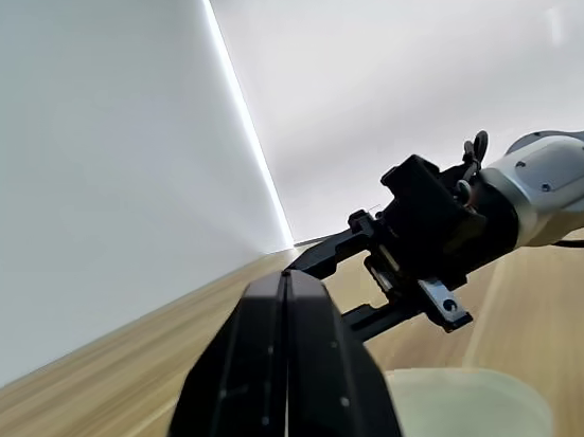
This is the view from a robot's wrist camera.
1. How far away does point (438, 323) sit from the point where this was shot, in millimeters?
~170 millimeters.
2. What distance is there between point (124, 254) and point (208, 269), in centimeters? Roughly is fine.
~20 centimeters.
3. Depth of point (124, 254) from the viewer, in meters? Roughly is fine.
~0.67 meters.
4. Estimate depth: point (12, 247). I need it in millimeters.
~532 millimeters.
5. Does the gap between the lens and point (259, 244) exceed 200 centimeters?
No.
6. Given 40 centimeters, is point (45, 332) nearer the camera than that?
No.
